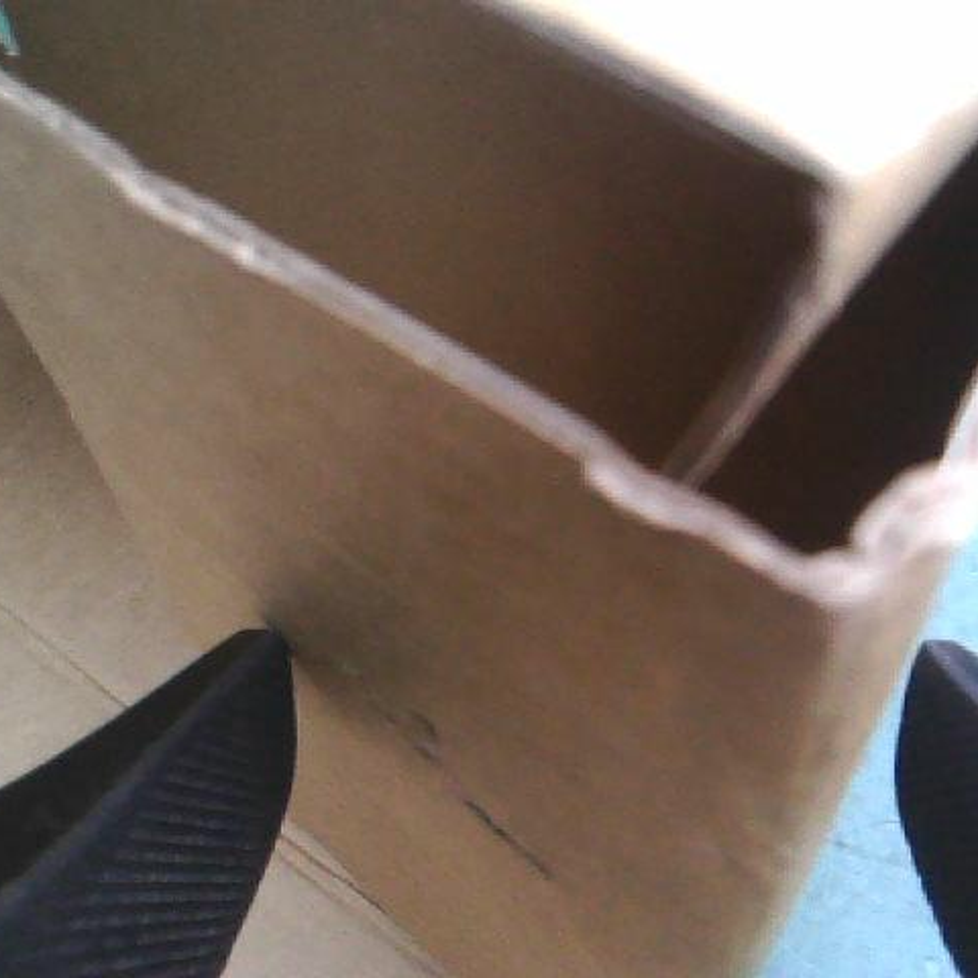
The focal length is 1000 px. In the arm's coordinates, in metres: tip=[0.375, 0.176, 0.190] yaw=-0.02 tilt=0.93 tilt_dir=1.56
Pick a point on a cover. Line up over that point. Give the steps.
Cover: at (530, 591)
Spot straight below the gripper: (589, 875)
Error right in the picture ~ -0.006 m
Error up in the picture ~ -0.007 m (measured in the arm's xy plane; from this camera angle, the point appears above the landing spot)
Picture right, in the arm's axes = (cos(yaw), sin(yaw)) = (cos(-0.02), sin(-0.02)) = (1.000, -0.020)
Picture up, in the arm's axes = (-sin(yaw), cos(yaw)) = (0.020, 1.000)
Move = error right * picture right + error up * picture up = -0.006 * (1.000, -0.020) + (-0.007) * (0.020, 1.000) = (-0.006, -0.007) m
New position = tip + move = (0.375, 0.176) + (-0.006, -0.007) = (0.369, 0.169) m
Distance to move = sqrt((-0.006)**2 + (-0.007)**2) = 0.009 m
Lined up to begin with (within 0.02 m)? 0.009 < 0.02, so yes
